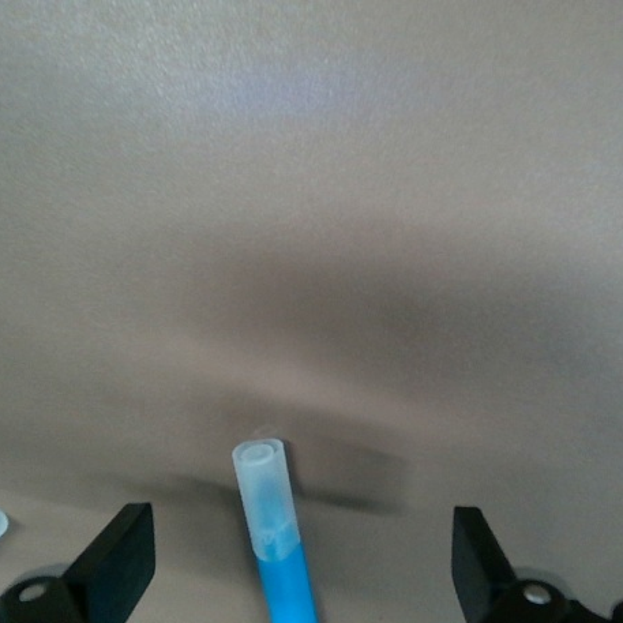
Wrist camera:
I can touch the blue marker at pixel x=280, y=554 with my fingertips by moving 0.9 cm to the left, 1.1 cm down and 0.0 cm forward.
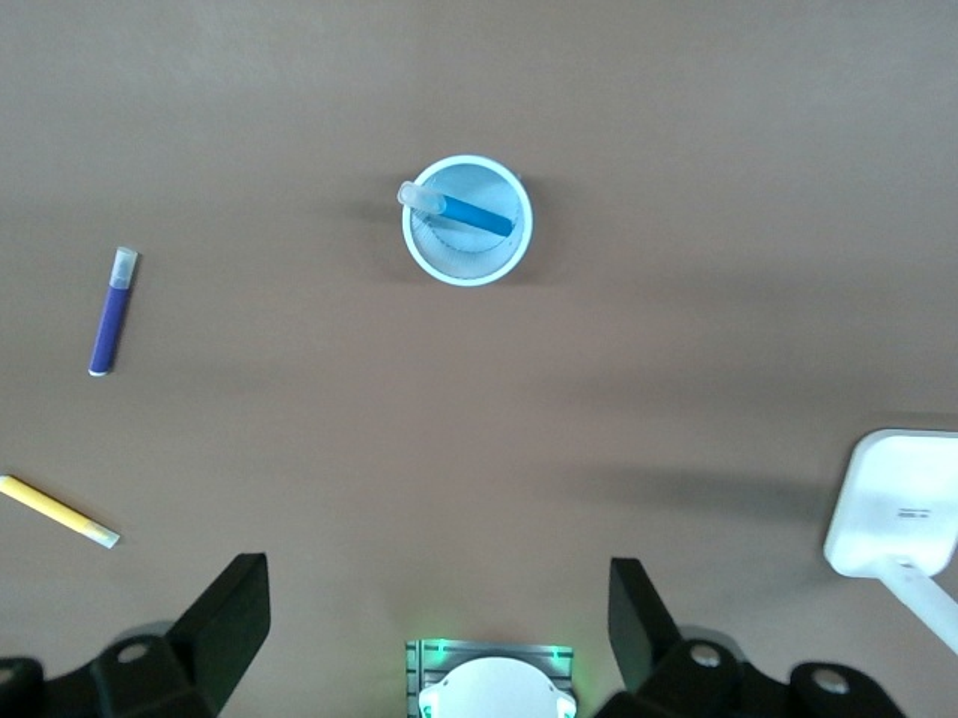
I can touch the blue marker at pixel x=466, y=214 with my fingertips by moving 0.1 cm to the right, 13.6 cm up and 28.0 cm forward.
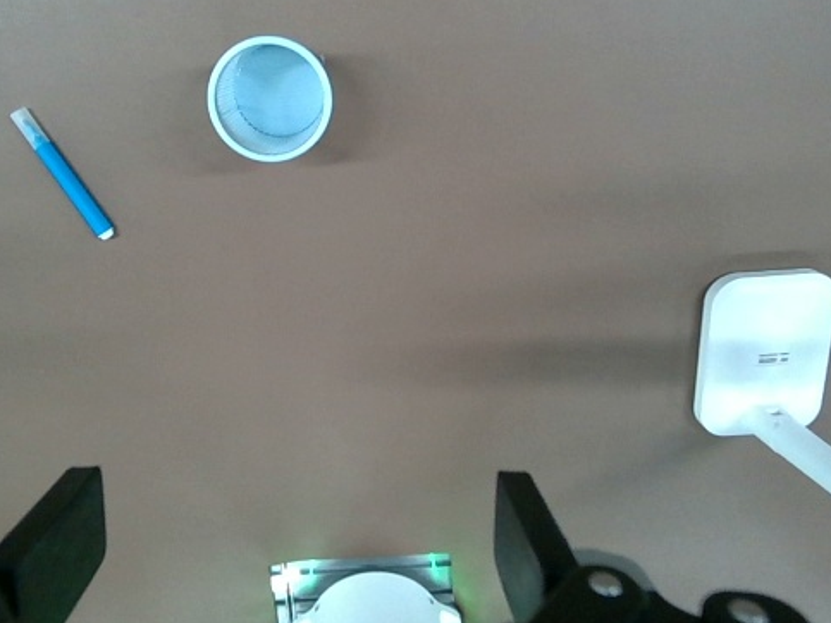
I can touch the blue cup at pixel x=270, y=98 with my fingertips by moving 5.4 cm to the left, 13.6 cm up and 42.2 cm forward.
